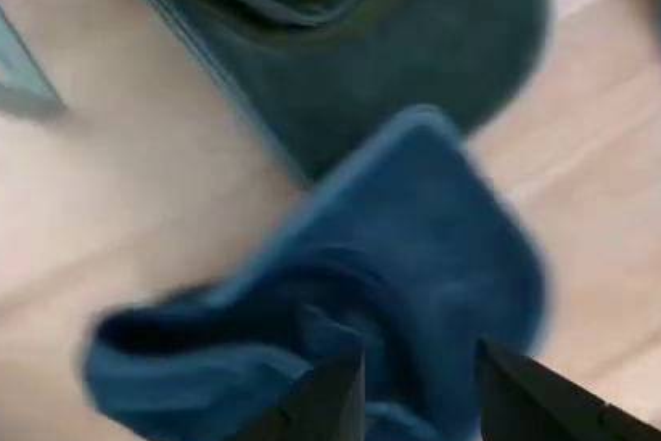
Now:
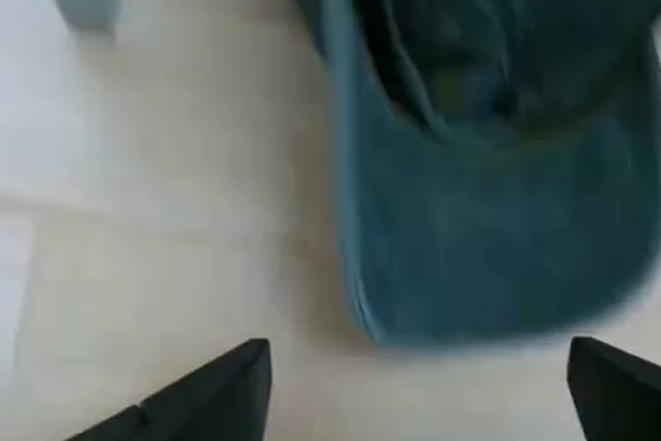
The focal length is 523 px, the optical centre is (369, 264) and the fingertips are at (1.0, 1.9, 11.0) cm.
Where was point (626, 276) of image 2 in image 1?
[529, 40]
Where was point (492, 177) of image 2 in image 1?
[383, 21]
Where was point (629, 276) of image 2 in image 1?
[532, 38]
